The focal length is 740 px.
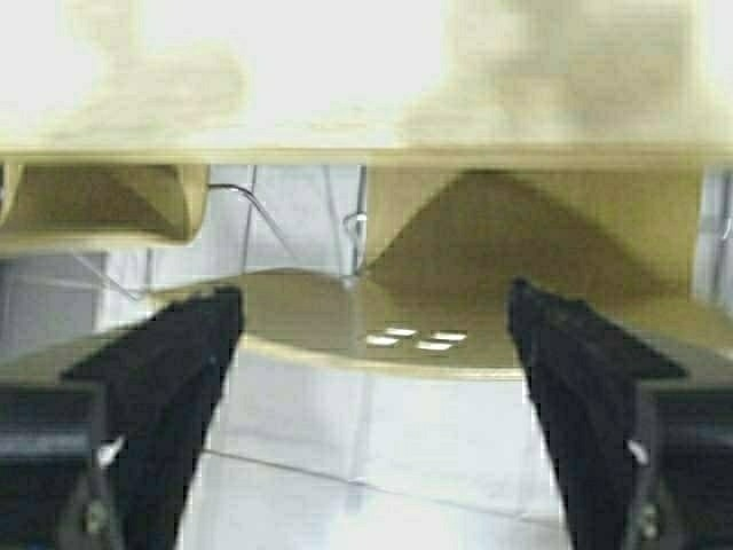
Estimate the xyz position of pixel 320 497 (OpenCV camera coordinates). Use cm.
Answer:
(-14.0, 42.0, 129.9)

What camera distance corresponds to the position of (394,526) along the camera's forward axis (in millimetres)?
1252

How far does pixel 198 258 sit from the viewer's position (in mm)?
1444

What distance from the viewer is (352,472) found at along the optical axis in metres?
1.289

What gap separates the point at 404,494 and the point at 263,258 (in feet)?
1.610

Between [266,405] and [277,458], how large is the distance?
0.099 meters

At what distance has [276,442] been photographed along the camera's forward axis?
4.398 ft

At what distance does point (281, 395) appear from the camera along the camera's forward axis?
1.352m

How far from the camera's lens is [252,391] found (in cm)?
137.1

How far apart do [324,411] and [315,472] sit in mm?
107

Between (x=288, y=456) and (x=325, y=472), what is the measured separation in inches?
3.08

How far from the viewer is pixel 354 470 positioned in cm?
128.9

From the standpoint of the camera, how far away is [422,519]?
124.0cm

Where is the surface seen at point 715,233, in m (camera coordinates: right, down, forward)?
(0.495, -0.041, 1.159)

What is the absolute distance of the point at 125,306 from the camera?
1.416m

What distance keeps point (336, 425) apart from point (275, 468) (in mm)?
140

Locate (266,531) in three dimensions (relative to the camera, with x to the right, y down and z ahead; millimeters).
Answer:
(-238, 486, 1318)
